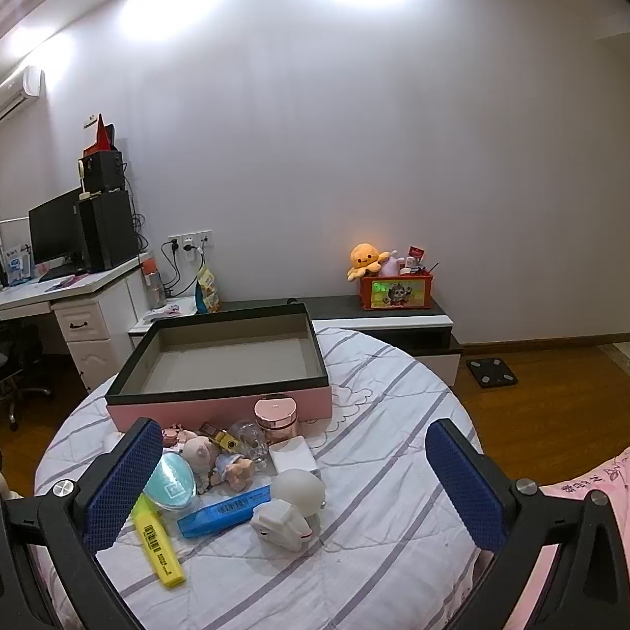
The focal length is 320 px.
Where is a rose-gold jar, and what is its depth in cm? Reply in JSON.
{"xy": [277, 416], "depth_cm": 30.7}
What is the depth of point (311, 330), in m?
0.463
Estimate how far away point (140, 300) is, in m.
1.445
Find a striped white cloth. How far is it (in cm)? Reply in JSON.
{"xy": [384, 575], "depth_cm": 18.0}
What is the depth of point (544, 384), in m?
1.303
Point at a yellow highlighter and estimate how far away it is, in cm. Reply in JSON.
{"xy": [155, 540], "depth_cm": 20.7}
